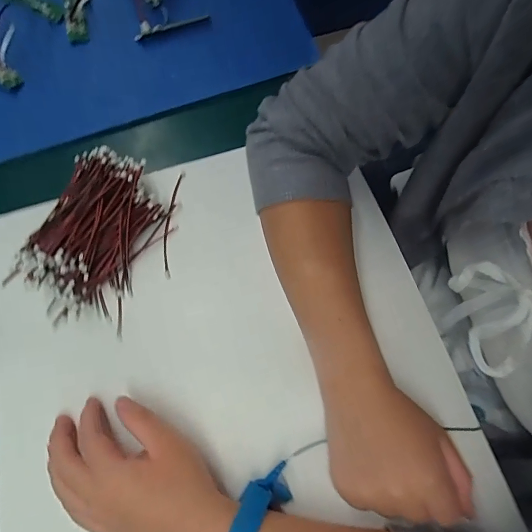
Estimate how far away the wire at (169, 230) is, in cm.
35.7
